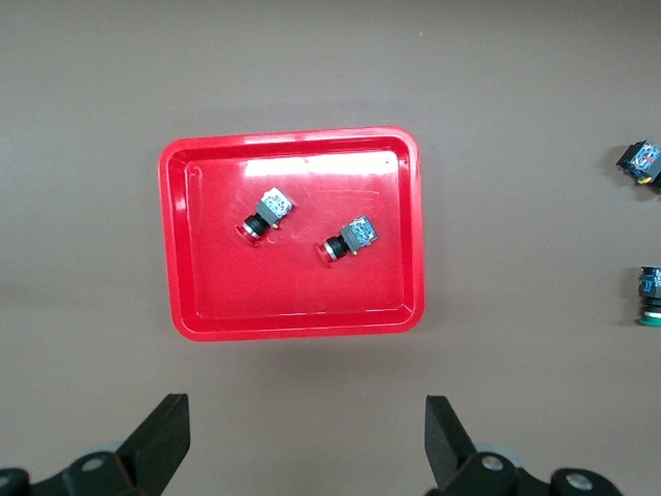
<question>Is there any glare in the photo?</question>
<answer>Yes, a bright reflection shows along the upper part of the tray.</answer>
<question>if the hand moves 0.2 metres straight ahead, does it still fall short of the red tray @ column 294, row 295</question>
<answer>Yes.</answer>
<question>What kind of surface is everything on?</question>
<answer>Everything is on a plain, smooth grey surface.</answer>
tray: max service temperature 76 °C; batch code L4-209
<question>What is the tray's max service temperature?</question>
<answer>The tray's maximum service temperature is 76 °C.</answer>
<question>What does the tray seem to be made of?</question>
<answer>The tray seems to be made of shiny plastic.</answer>
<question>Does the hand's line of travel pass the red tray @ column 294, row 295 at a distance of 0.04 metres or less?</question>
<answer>No.</answer>
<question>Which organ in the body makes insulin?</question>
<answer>The pancreas makes insulin.</answer>
